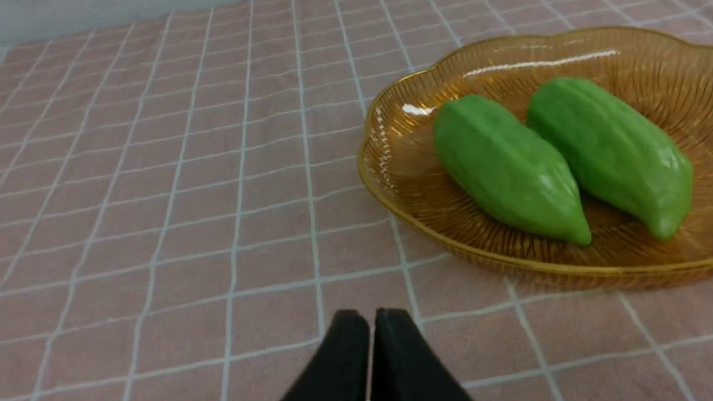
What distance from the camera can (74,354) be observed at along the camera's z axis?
29.6cm

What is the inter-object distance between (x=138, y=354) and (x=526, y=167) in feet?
0.672

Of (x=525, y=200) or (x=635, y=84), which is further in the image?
(x=635, y=84)

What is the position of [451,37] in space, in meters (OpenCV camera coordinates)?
(0.080, -0.137, 0.511)

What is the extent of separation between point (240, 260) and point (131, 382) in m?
0.084

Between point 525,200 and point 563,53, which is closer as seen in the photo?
point 525,200

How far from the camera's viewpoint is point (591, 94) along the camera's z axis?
0.314 m

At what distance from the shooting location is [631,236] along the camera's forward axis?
0.958 ft

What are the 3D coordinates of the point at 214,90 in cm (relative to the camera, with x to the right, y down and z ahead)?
(-11.6, -9.0, 49.7)

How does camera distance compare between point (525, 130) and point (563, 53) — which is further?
point (563, 53)

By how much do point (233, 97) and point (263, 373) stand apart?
269 mm

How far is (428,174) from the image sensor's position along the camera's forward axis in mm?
357

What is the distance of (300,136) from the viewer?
42.3 centimetres

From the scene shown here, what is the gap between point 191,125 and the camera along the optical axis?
45.6 cm

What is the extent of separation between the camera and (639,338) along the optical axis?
257mm

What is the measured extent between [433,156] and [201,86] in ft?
0.756

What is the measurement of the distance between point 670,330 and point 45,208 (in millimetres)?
366

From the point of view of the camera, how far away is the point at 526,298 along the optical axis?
0.917 feet

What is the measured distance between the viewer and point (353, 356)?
0.311 ft

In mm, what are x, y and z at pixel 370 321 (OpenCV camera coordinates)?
(6, 53, 265)

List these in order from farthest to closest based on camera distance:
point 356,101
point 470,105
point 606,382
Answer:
1. point 356,101
2. point 470,105
3. point 606,382

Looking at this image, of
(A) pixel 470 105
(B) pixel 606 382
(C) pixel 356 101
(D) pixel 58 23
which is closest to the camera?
(B) pixel 606 382
